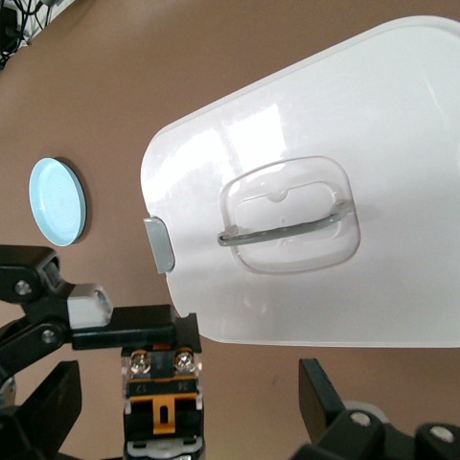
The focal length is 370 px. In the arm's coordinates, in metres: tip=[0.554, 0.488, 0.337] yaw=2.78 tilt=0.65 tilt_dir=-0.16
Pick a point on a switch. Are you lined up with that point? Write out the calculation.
Switch: pixel (159, 402)
Where the gripper would land if lowered straight down: (189, 366)
Gap right in the picture ~ 0.002 m
Gap up in the picture ~ -0.003 m
Picture right, in the arm's axes = (cos(yaw), sin(yaw)) = (cos(2.78), sin(2.78)) = (-0.935, 0.354)
Picture up, in the arm's axes = (-sin(yaw), cos(yaw)) = (-0.354, -0.935)
Move = gap right * picture right + gap up * picture up = 0.002 * (-0.935, 0.354) + (-0.003) * (-0.354, -0.935) = (-0.001, 0.004) m
Target = tip + move = (0.554, 0.488) + (-0.001, 0.004) = (0.553, 0.492) m
Distance to move = sqrt((-0.001)**2 + 0.004**2) = 0.004 m
Lined up (within 0.02 m)? 0.004 < 0.02, so yes
